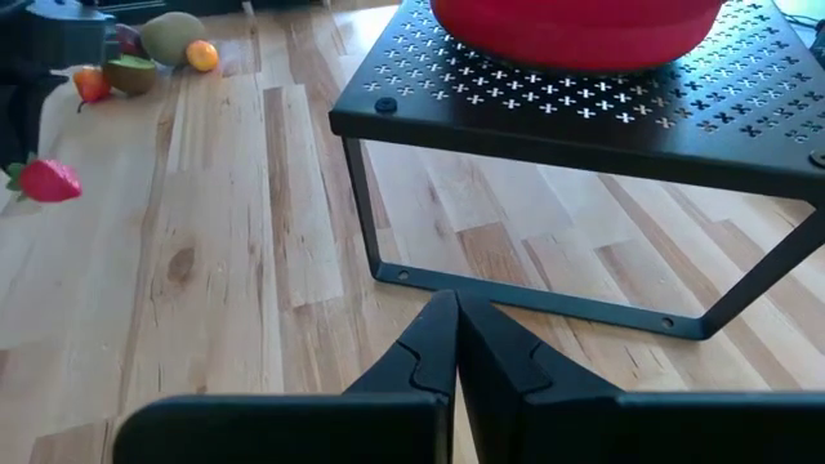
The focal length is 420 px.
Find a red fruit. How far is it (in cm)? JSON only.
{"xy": [47, 181], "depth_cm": 29.7}
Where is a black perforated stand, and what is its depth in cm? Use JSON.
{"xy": [709, 121], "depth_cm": 17.1}
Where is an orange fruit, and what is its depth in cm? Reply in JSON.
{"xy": [201, 52], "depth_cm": 45.8}
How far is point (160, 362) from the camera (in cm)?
24.9
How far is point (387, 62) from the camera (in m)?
0.207
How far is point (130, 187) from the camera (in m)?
0.350
